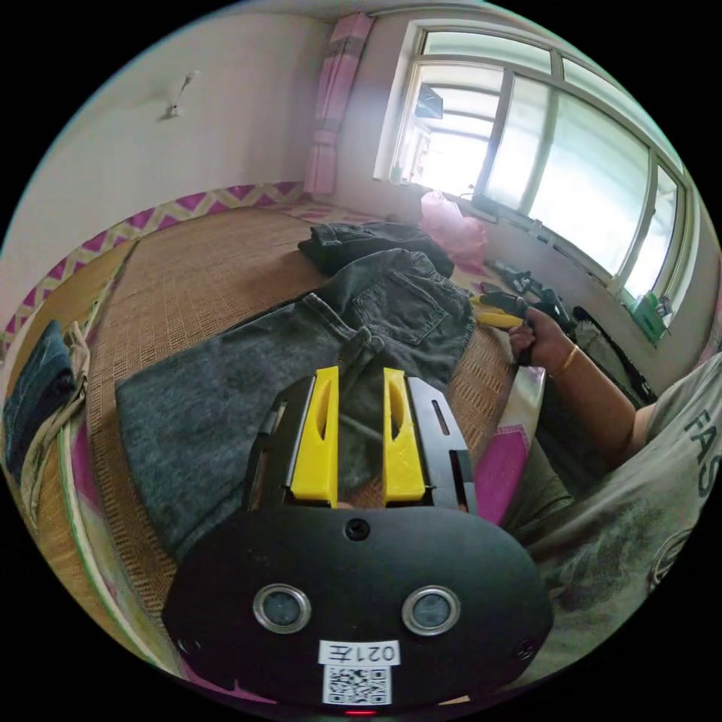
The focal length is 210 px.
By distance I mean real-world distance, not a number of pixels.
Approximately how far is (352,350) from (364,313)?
108mm

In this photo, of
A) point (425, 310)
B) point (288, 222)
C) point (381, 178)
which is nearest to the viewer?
point (425, 310)

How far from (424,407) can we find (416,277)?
47.5 cm

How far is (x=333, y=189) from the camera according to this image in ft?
4.77

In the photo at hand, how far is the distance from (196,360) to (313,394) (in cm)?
28.1

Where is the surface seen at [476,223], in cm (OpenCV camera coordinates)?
(54.5, -70.1, 82.1)

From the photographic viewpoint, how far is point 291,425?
0.08 metres

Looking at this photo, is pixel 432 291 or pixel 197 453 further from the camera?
pixel 432 291

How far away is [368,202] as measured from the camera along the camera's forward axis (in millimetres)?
1362

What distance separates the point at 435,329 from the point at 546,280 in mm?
1111

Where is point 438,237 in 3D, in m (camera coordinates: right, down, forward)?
(0.346, -0.610, 0.861)

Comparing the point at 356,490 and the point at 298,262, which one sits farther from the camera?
the point at 298,262

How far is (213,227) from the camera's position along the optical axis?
83.5cm

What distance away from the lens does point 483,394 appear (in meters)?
0.33

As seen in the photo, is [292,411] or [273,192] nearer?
[292,411]

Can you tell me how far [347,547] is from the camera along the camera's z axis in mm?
42

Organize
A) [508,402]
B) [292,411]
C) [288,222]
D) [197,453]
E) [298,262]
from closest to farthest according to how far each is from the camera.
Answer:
[292,411] < [197,453] < [508,402] < [298,262] < [288,222]

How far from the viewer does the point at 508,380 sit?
14.45 inches

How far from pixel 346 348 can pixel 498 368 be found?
30.5 cm

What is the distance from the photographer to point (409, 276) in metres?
0.48

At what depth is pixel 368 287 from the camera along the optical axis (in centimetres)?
43.9

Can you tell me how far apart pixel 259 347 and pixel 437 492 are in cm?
31.4

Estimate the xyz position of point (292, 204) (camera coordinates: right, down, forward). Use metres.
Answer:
(-0.606, -1.346, 1.410)
